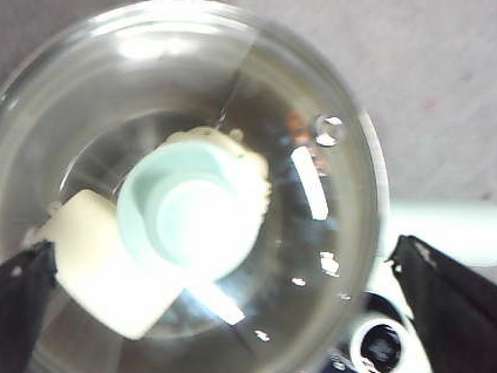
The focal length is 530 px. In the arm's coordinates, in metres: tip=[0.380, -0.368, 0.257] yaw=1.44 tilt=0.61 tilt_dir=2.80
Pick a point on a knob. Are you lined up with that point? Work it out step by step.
Knob: at (196, 209)
Going straight down, the gripper lands at: (212, 254)
Error right in the image ≈ -0.005 m
Error up in the image ≈ 0.013 m
Image right, in the arm's axes = (cos(yaw), sin(yaw)) = (cos(1.44), sin(1.44)) = (0.130, 0.991)
Image up, in the arm's axes = (-sin(yaw), cos(yaw)) = (-0.991, 0.130)
Move = error right × image right + error up × image up = -0.005 × (0.130, 0.991) + 0.013 × (-0.991, 0.130) = (-0.014, -0.003) m
New position = tip + move = (0.380, -0.368) + (-0.014, -0.003) = (0.366, -0.371) m
Length of the move = √((-0.014)² + (-0.003)²) = 0.014 m
Lined up (within 0.02 m)? 0.014 < 0.02, so yes
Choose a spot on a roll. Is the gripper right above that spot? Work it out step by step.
Roll: at (96, 263)
Going straight down, the gripper lands at: (212, 254)
Error right in the image ≈ -0.039 m
Error up in the image ≈ -0.002 m
Image right, in the arm's axes = (cos(yaw), sin(yaw)) = (cos(1.44), sin(1.44)) = (0.130, 0.991)
Image up, in the arm's axes = (-sin(yaw), cos(yaw)) = (-0.991, 0.130)
Move = error right × image right + error up × image up = -0.039 × (0.130, 0.991) + (-0.002) × (-0.991, 0.130) = (-0.003, -0.039) m
New position = tip + move = (0.380, -0.368) + (-0.003, -0.039) = (0.377, -0.407) m
Length of the move = √((-0.003)² + (-0.039)²) = 0.039 m
Lined up (within 0.02 m)? 0.039 ≥ 0.02, so no
